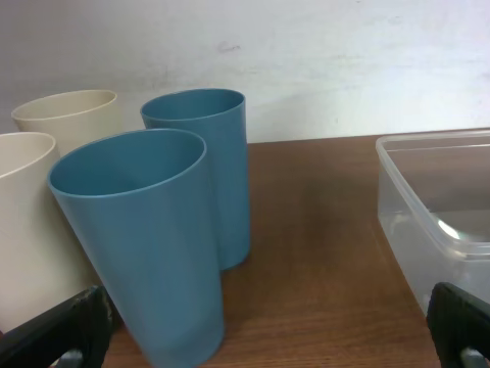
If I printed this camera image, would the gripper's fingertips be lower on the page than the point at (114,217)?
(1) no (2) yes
(2)

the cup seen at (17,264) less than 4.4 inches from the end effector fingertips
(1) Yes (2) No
(2)

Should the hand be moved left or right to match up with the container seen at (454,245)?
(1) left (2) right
(2)

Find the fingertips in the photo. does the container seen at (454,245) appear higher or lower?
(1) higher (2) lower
(1)

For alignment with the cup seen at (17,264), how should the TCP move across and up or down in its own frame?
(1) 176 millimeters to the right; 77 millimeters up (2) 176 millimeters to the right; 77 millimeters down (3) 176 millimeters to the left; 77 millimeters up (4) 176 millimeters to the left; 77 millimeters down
(4)

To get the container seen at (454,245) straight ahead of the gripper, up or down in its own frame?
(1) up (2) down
(2)

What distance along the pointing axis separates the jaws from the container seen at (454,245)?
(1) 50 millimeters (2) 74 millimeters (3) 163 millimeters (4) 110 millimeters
(4)

